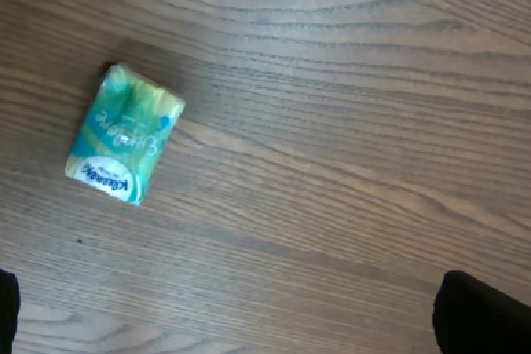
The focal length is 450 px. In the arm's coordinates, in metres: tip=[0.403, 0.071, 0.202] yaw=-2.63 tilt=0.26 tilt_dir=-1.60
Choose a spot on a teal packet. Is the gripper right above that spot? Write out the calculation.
Teal packet: at (134, 112)
Going straight down, the gripper lands at: (177, 119)
Error right in the image ≈ -0.026 m
Error up in the image ≈ 0.005 m
Image right, in the arm's axes = (cos(yaw), sin(yaw)) = (cos(-2.63), sin(-2.63)) = (-0.872, -0.490)
Image up, in the arm's axes = (-sin(yaw), cos(yaw)) = (0.490, -0.872)
Move = error right × image right + error up × image up = -0.026 × (-0.872, -0.490) + 0.005 × (0.490, -0.872) = (0.025, 0.008) m
New position = tip + move = (0.403, 0.071) + (0.025, 0.008) = (0.428, 0.079) m
Distance to move = √(0.025² + 0.008²) = 0.026 m
Lined up (within 0.02 m)? 0.026 ≥ 0.02, so no
